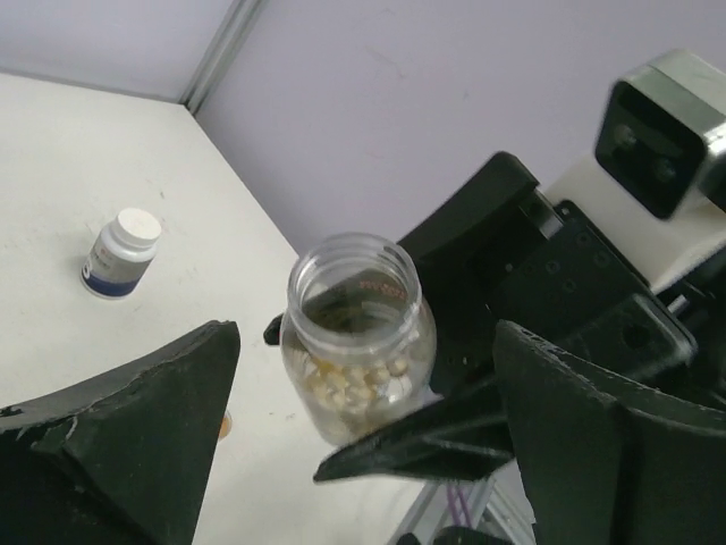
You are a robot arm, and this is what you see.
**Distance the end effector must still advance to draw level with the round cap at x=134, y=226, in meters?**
Roughly 0.205 m

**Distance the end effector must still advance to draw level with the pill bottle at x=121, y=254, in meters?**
Roughly 0.185 m

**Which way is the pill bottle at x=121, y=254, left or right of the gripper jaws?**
Left

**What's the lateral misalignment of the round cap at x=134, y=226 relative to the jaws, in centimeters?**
20.9 cm left

